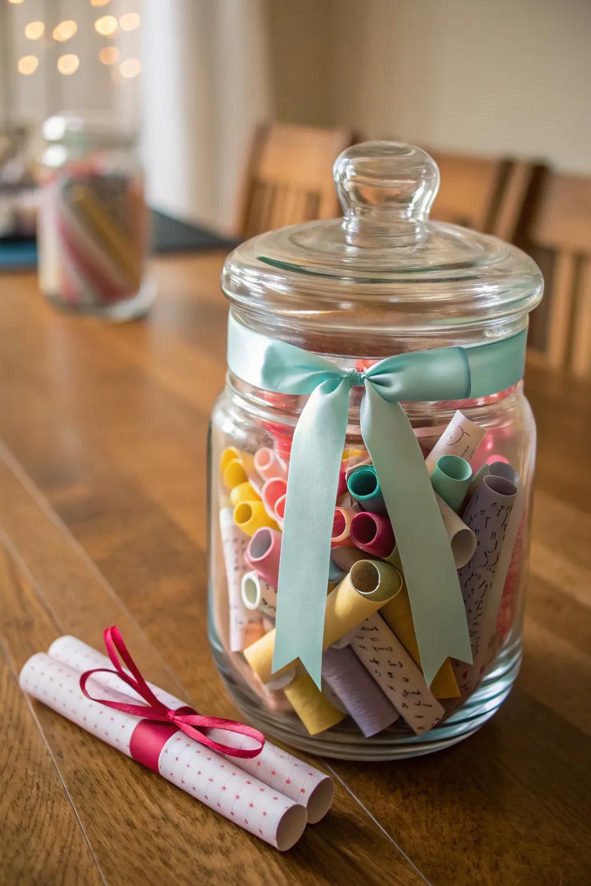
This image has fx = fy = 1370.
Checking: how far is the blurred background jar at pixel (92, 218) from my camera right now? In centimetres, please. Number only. 103.4
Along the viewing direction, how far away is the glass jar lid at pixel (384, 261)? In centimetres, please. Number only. 48.5
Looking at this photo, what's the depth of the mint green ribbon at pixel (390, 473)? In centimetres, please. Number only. 47.1
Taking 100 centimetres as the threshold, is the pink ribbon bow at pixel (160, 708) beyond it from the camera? no
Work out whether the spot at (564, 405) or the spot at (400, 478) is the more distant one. spot at (564, 405)
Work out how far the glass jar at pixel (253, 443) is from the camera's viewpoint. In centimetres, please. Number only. 52.9
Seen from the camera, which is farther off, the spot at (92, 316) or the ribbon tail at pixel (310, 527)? spot at (92, 316)
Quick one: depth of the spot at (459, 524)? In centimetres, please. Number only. 48.5
